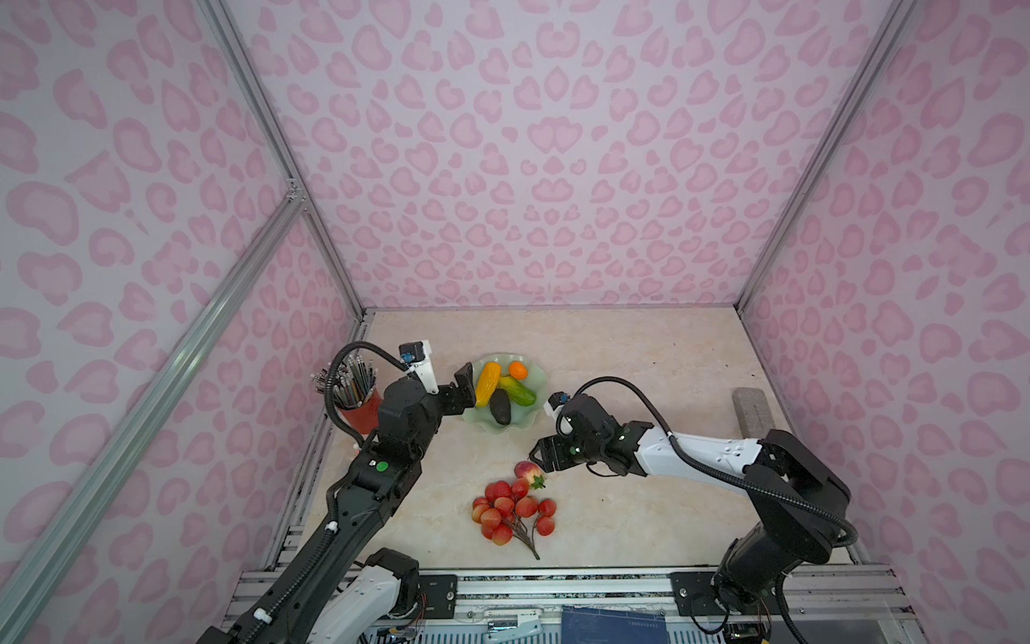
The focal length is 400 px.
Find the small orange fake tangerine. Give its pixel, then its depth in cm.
(518, 370), 100.9 cm
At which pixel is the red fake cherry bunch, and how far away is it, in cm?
(506, 511), 78.7 cm
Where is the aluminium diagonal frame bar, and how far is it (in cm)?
(288, 208), 89.3 cm
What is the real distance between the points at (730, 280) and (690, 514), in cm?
70.5
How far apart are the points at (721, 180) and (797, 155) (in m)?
0.165
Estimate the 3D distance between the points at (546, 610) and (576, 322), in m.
0.735
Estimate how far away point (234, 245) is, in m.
0.773
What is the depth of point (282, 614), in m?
0.409
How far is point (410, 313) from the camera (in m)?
1.232
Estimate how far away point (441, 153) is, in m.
0.919
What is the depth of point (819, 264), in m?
0.954
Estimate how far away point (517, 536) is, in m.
0.799
